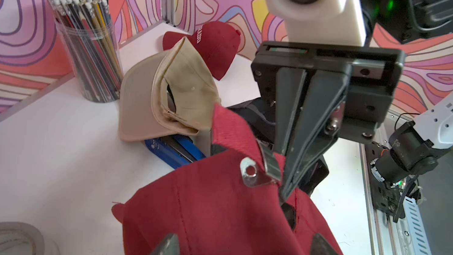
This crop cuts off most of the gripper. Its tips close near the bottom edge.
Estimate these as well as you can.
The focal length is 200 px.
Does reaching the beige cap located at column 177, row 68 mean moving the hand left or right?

Left.

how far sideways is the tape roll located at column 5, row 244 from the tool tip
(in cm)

Left: 29.3 cm.

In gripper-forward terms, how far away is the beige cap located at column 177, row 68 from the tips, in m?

0.375 m.

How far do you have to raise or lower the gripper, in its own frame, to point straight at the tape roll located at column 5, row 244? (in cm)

Down: 14.4 cm.

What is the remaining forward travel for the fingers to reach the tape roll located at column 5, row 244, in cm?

10.3 cm.

